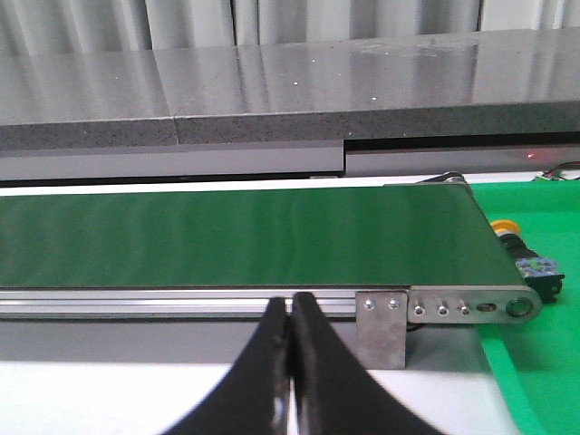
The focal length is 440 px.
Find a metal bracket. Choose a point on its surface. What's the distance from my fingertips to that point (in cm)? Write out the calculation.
Where the fingertips would meet: at (296, 328), depth ≈ 11.7 cm
Metal bracket: at (381, 327), depth ≈ 29.7 cm
Forward = object depth - fingertip depth = 29.7 - 11.7 = 18.0 cm
Right of the fingertips ≈ 5.8 cm
Down from the fingertips ≈ 4.8 cm
Straight-line distance = √(forward² + right² + down²) = √(18.0² + 5.8² + 4.8²) = 19.5 cm
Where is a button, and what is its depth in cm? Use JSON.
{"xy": [507, 226], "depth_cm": 39.4}
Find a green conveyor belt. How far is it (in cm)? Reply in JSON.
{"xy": [236, 239], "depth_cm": 35.3}
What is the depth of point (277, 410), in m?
0.067
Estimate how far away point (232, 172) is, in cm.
61.3
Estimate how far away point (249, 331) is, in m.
0.364
